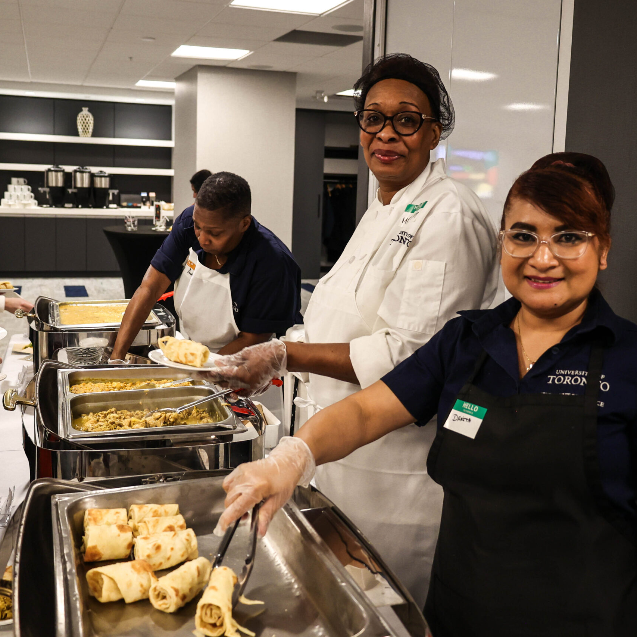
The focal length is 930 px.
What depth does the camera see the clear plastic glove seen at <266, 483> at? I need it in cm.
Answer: approximately 132.6 cm
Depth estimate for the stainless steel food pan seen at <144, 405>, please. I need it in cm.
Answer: approximately 205.0 cm
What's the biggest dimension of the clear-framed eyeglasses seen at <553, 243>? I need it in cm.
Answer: approximately 13.1 cm
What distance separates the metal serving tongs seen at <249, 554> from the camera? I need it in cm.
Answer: approximately 128.6 cm
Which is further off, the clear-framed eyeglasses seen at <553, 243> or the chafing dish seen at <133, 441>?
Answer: the chafing dish
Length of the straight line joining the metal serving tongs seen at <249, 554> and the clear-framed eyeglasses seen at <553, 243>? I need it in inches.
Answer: approximately 24.6 in
